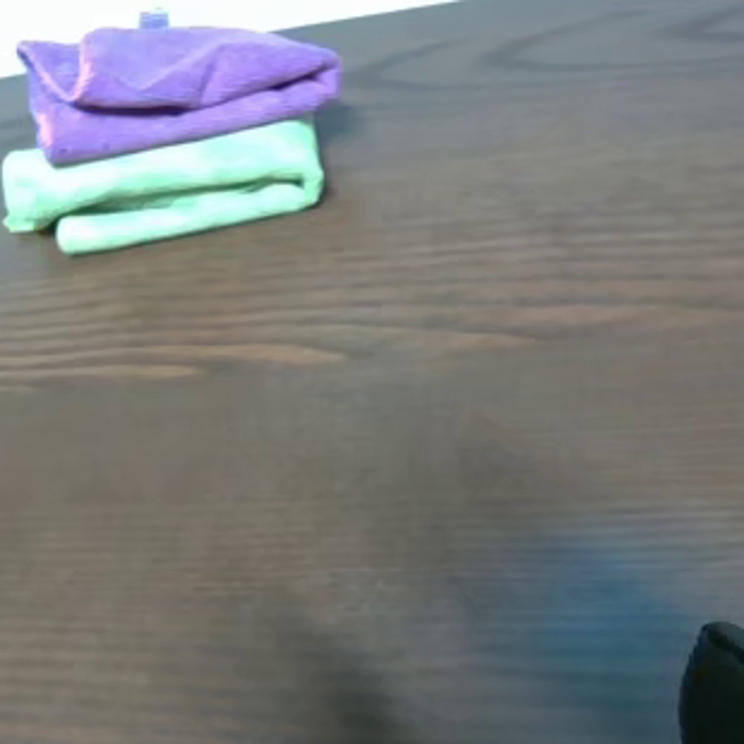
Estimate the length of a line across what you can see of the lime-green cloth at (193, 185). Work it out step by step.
True span ~ 16.2 cm
Edge pixels: (8, 206), (323, 171)
Apparent span = sqrt((323 - 8)**2 + (206 - 171)**2) = 317 px
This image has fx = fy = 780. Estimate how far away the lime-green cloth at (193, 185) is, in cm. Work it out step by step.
Depth = focal length * true span / apparent span = 780 * 16.2 / 317 = 39.9 cm
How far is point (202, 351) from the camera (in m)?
0.34
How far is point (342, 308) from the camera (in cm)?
34.0
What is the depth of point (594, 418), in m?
0.28
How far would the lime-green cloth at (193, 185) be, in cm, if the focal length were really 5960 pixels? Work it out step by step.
Depth = focal length * true span / apparent span = 5960 * 16.2 / 317 = 304.6 cm
